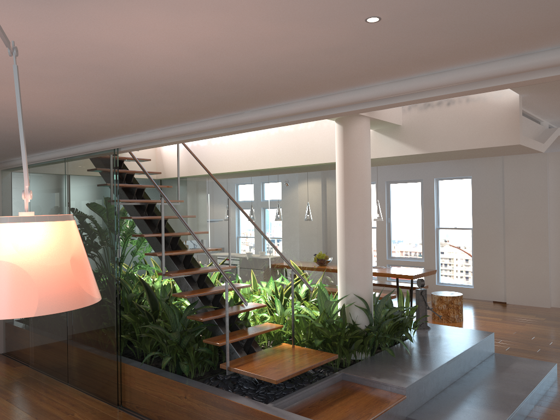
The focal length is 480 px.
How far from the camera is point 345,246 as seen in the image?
4.48 meters

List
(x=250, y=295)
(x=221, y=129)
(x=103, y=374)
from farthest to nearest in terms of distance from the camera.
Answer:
(x=250, y=295)
(x=103, y=374)
(x=221, y=129)

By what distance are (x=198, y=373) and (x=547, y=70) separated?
338 centimetres

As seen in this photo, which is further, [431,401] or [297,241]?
[297,241]

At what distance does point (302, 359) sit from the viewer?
3.86 metres

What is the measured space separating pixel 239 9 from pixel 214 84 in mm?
911

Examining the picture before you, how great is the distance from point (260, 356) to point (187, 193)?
159 inches

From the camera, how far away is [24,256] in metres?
1.15

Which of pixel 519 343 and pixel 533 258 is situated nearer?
pixel 519 343

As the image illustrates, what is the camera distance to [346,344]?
421cm

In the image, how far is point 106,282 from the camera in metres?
4.36

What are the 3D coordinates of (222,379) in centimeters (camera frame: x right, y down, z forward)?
(-47, 139, 397)

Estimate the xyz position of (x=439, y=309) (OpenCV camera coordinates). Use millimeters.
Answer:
(2420, 1515, 7361)

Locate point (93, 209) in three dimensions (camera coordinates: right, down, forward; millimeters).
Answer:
(-1738, -3, 4513)

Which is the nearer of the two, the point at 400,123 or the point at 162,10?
the point at 162,10

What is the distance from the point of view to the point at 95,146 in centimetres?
427

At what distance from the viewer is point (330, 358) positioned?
12.7 feet

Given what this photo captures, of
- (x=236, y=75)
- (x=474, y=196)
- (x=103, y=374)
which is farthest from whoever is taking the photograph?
(x=474, y=196)

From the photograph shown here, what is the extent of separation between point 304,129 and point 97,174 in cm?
249

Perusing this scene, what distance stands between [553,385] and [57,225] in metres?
4.95

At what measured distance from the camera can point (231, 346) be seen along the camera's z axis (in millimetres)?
4038

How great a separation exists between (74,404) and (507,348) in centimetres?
488

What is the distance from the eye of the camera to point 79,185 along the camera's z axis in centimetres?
469
